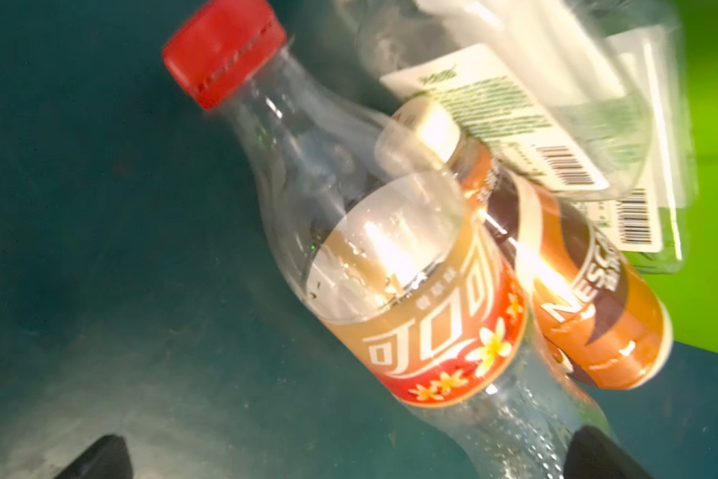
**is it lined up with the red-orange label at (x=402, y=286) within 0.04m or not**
Yes.

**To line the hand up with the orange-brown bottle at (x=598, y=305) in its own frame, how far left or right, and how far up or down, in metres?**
0.104 right, 0.027 down

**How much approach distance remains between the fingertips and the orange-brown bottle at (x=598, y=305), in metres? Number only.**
0.074

